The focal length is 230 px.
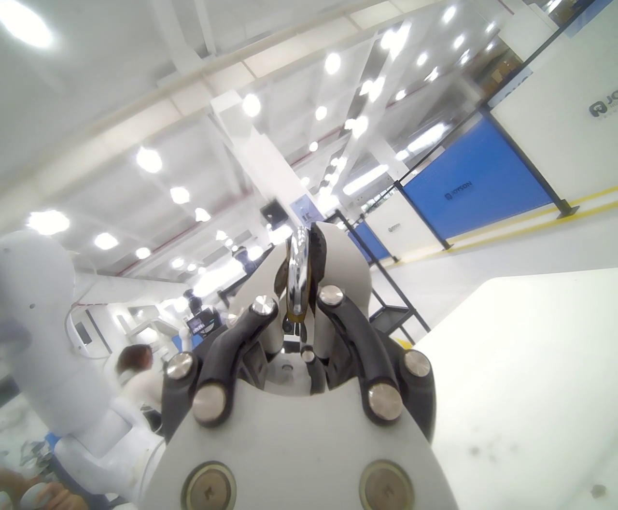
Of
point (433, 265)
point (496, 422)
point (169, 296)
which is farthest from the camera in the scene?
point (169, 296)

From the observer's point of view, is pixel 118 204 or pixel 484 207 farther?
pixel 118 204

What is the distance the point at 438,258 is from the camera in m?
3.13

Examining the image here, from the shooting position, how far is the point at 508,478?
0.22 metres

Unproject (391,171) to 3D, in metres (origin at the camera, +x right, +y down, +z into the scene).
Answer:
(2.021, -1.781, 5.666)

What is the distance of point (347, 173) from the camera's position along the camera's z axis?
6.17 m

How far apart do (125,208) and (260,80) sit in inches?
131.45

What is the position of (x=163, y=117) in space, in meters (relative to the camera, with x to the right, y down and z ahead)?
(-1.940, -1.694, 2.998)

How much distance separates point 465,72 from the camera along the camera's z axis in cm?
542.4

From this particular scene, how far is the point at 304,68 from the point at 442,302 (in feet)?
13.17

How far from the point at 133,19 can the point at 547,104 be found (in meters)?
3.89

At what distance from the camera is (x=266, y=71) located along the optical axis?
3245mm

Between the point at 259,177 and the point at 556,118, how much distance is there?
11.800 feet

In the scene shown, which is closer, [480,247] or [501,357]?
[501,357]

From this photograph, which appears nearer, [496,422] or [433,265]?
[496,422]

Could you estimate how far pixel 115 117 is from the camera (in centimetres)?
288.4

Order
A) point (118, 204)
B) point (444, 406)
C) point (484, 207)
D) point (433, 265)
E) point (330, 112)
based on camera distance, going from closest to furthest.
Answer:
point (444, 406) → point (484, 207) → point (433, 265) → point (118, 204) → point (330, 112)

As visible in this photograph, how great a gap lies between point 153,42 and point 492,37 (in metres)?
6.82

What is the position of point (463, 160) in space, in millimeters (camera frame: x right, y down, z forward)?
(1516, -826, 2246)

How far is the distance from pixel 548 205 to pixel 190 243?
21.555 ft

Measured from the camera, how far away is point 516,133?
1743mm

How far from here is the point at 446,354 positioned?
0.47 m

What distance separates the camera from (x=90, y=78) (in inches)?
95.53
